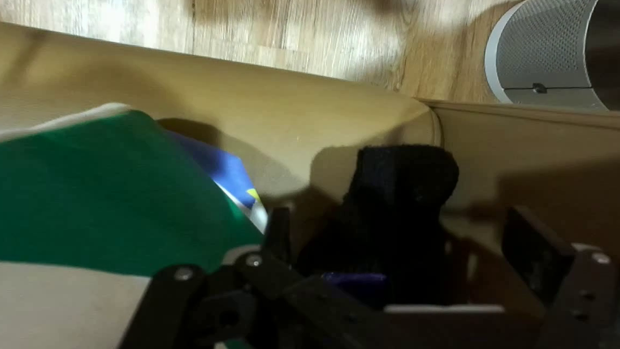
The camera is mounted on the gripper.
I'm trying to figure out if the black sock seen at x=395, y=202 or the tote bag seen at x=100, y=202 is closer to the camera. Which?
The tote bag, I think.
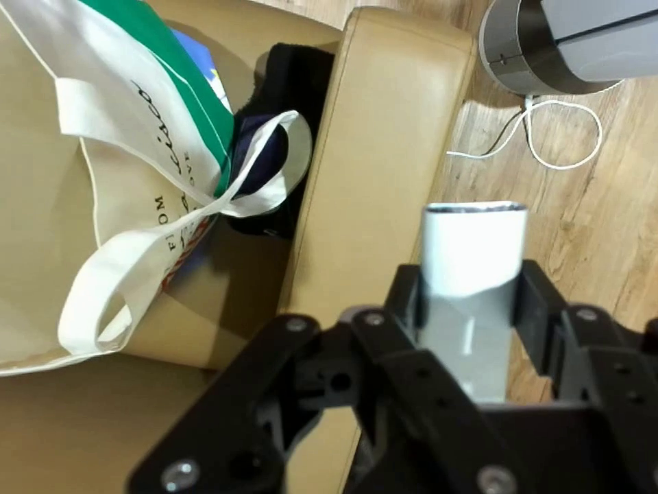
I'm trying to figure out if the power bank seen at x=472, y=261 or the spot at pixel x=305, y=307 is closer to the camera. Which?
The power bank seen at x=472, y=261, I think.
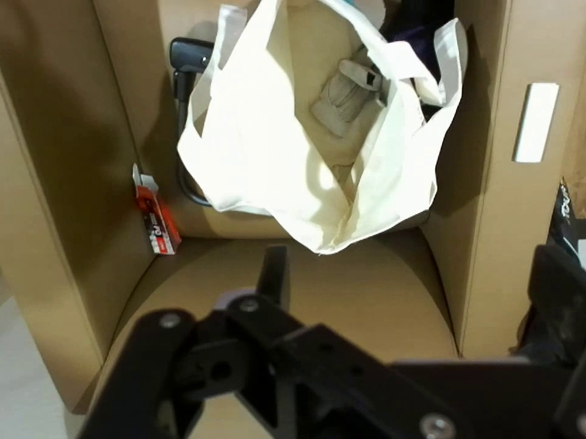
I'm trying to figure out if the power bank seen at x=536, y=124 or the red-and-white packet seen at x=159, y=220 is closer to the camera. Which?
The power bank, I think.
